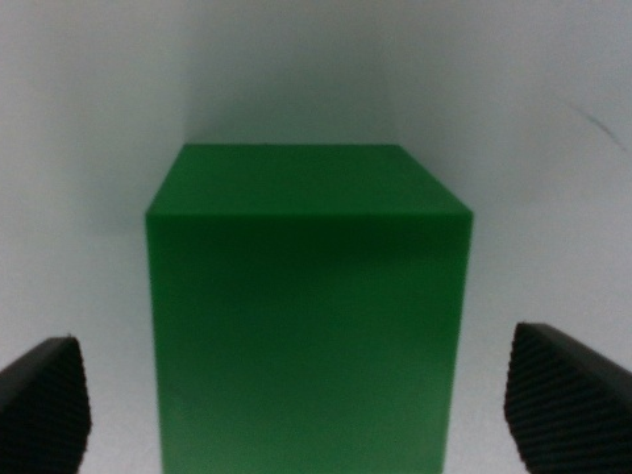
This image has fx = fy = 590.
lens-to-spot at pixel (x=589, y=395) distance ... 10.0 cm
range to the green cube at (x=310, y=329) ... 12.3 cm
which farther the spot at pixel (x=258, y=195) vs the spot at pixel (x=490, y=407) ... the spot at pixel (x=490, y=407)
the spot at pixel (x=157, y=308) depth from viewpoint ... 11.7 cm
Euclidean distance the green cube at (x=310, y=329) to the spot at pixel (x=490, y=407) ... 9.9 cm
